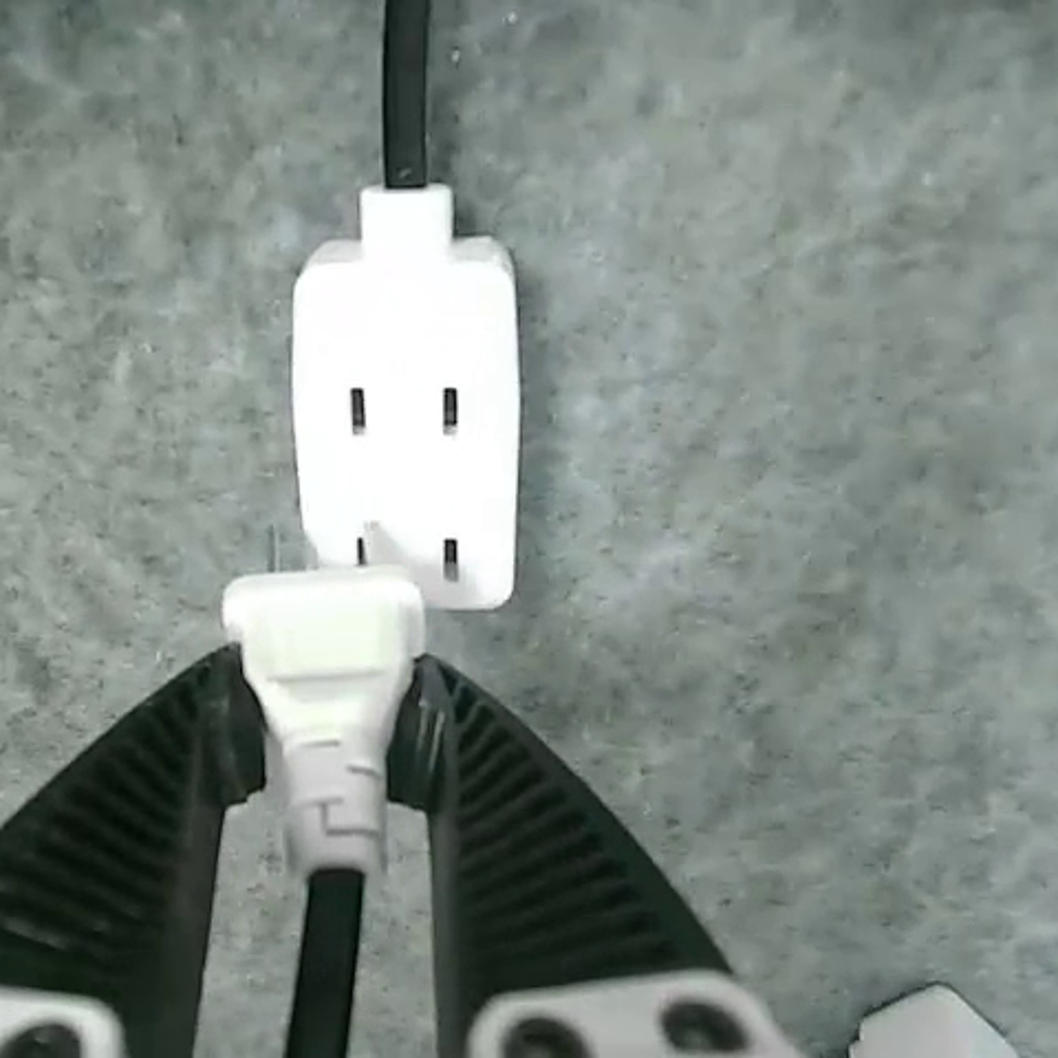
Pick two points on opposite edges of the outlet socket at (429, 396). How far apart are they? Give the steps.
Physical size ≈ 3.0 cm
Endpoints: (294, 396), (519, 396)
Size in pixels = 519 − 294 = 225 px
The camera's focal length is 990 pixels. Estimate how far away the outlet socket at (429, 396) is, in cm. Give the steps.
Depth = focal length × physical size / size in pixels = 990 × 3.0 / 225 = 13.2 cm
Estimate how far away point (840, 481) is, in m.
0.15
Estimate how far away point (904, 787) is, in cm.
17.7
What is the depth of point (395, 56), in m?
0.12
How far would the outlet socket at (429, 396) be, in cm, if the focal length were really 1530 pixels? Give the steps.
Depth = focal length × physical size / size in pixels = 1530 × 3.0 / 225 = 20.4 cm
